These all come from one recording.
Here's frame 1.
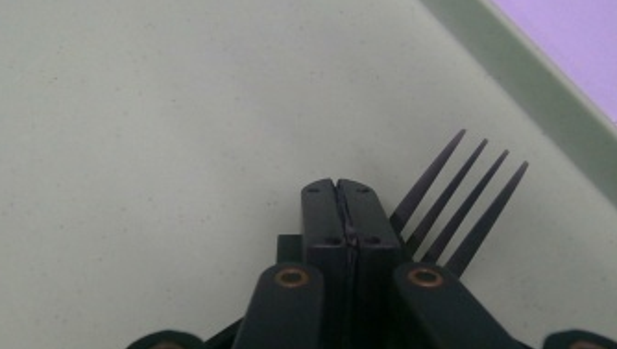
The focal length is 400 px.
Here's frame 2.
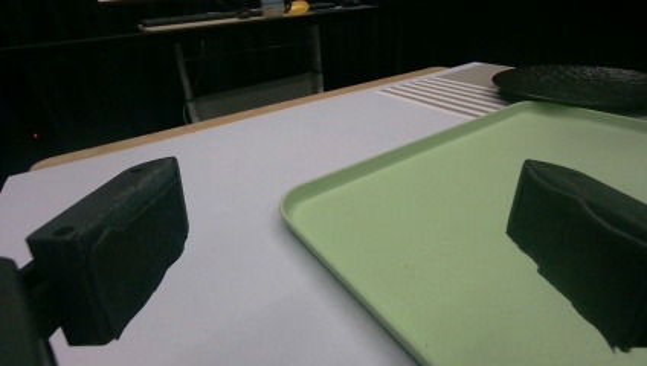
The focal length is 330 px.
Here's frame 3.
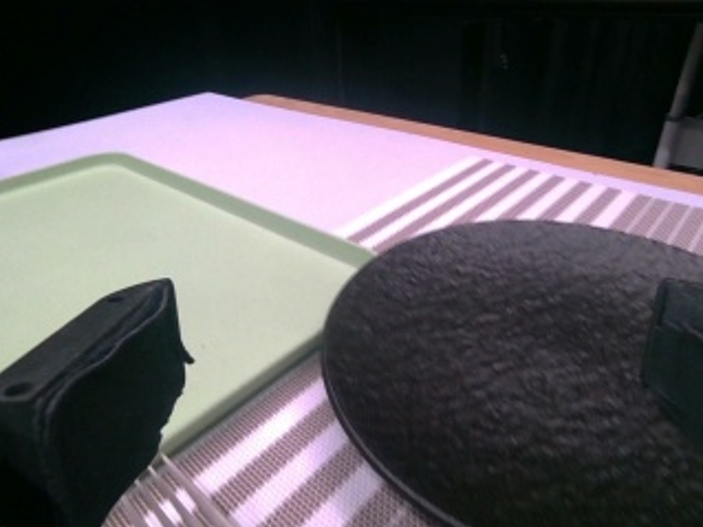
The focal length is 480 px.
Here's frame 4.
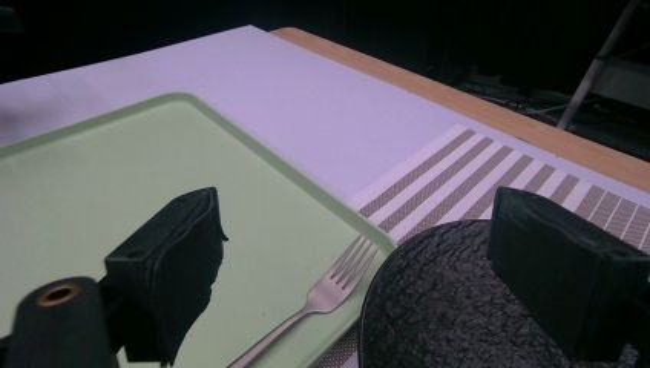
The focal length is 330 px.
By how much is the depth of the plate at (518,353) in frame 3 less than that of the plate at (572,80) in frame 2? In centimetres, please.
28.4cm.

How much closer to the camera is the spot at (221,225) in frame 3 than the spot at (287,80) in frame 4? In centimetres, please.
15.0cm.

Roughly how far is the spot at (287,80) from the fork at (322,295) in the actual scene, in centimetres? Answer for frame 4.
36.0cm.

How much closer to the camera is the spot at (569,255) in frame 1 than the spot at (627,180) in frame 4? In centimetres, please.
23.9cm.

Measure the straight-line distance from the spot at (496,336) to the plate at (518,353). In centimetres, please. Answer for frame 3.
1.4cm.

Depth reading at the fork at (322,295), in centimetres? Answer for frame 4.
23.2cm.

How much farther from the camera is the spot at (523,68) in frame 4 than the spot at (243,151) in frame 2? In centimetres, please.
133.8cm.

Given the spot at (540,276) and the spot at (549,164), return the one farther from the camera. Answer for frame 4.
The spot at (549,164).

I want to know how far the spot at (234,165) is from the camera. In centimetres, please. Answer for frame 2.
35.9cm.

